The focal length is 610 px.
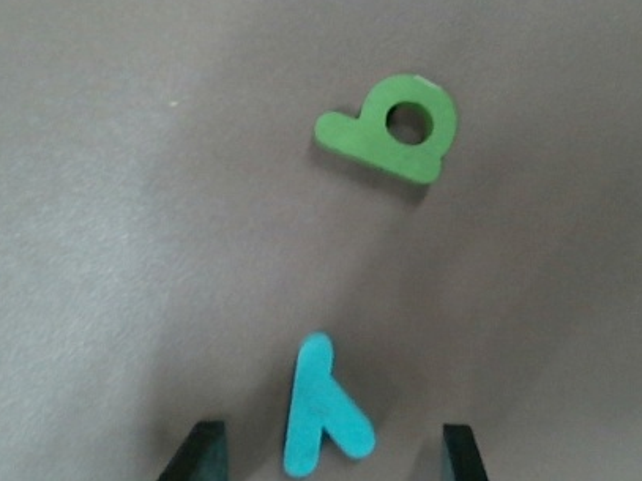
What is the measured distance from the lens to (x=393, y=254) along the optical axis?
160mm

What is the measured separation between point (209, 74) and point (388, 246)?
0.207 ft

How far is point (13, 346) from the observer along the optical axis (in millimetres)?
160

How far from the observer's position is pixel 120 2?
153 millimetres

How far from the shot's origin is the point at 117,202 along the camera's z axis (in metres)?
0.158

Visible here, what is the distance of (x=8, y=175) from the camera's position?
0.513ft

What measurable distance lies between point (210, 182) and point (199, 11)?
0.042 meters

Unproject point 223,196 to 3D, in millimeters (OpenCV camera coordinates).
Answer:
(-25, -11, 158)

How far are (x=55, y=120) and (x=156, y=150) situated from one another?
0.025 m

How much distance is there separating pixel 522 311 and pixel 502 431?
34mm

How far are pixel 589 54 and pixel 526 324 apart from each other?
75mm

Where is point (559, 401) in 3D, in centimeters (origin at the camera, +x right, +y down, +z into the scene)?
(6.7, 4.5, 16.5)

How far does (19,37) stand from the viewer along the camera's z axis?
0.154 meters

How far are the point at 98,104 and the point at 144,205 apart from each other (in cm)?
2.7

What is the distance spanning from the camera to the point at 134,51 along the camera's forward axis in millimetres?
154

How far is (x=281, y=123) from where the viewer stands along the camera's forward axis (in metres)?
0.157

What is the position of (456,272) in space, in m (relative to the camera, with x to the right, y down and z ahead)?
(0.036, 0.008, 0.161)

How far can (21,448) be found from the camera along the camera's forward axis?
16.2 centimetres
